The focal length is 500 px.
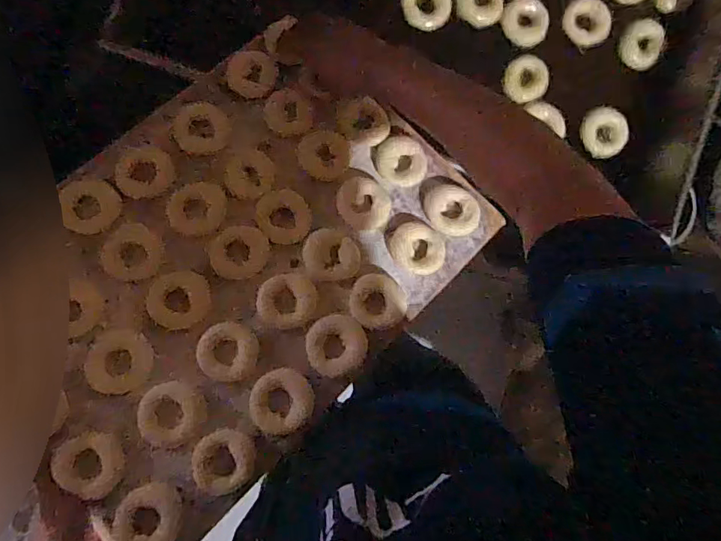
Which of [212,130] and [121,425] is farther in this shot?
[212,130]

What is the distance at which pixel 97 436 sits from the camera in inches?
21.47

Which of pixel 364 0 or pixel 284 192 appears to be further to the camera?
pixel 364 0

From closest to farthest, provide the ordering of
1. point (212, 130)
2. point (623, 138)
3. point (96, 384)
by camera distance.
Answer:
point (96, 384) < point (212, 130) < point (623, 138)

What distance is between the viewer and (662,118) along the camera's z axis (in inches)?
31.41

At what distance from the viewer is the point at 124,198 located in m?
0.591

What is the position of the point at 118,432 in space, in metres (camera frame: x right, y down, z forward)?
(-0.267, 0.178, 0.555)

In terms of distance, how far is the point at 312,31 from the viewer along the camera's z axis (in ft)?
2.107

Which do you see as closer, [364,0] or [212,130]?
[212,130]

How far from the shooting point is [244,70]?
24.82 inches

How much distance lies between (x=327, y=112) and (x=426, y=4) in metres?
0.277

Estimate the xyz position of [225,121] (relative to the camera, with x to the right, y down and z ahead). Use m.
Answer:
(-0.174, -0.191, 0.620)

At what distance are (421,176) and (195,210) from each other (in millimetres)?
292

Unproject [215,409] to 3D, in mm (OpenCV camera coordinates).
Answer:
(-167, 158, 578)

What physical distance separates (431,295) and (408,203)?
12.2cm

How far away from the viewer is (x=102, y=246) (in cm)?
58.4

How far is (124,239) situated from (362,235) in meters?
0.287

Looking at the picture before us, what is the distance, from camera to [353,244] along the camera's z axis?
61.8cm

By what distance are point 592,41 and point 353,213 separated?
499 mm

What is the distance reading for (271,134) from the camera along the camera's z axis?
0.632 metres

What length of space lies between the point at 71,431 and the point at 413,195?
18.86 inches

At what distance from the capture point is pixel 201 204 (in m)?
0.605

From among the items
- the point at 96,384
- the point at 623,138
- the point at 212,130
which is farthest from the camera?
the point at 623,138
